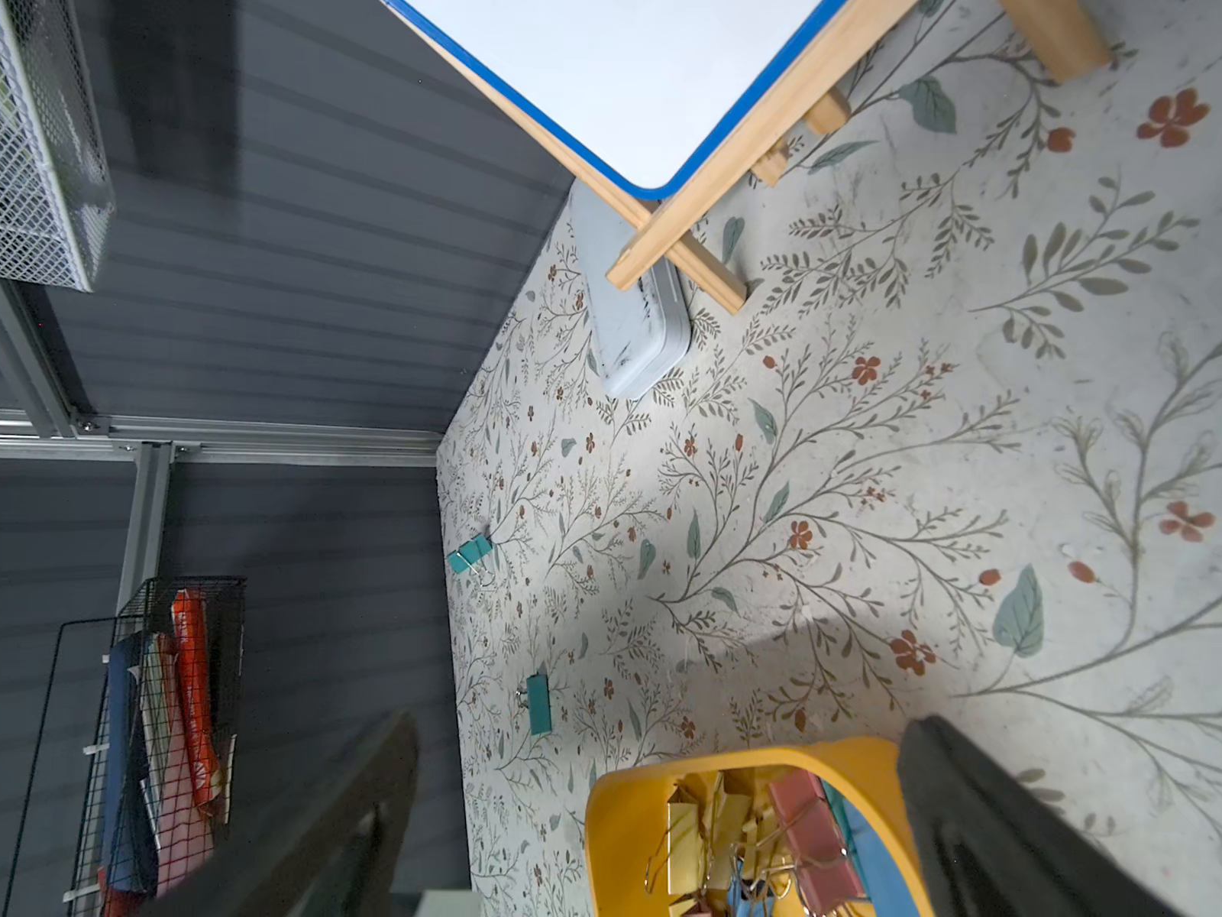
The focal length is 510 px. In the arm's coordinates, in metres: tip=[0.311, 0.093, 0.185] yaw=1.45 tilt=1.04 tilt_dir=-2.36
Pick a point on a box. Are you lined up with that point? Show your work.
Box: pixel (627, 801)
Spot straight below the gripper: (1031, 620)
Offset right in the image ≈ -0.223 m
Offset up in the image ≈ -0.140 m
Image right, in the arm's axes = (cos(yaw), sin(yaw)) = (cos(1.45), sin(1.45)) = (0.121, 0.993)
Image up, in the arm's axes = (-sin(yaw), cos(yaw)) = (-0.993, 0.121)
Move = offset right * image right + offset up * image up = -0.223 * (0.121, 0.993) + (-0.140) * (-0.993, 0.121) = (0.112, -0.238) m
Goal = tip + move = (0.311, 0.093) + (0.112, -0.238) = (0.423, -0.145) m
Length of the move = sqrt(0.112^2 + (-0.238)^2) = 0.263 m
Lined up (within 0.02 m)? 0.263 >= 0.02, so no
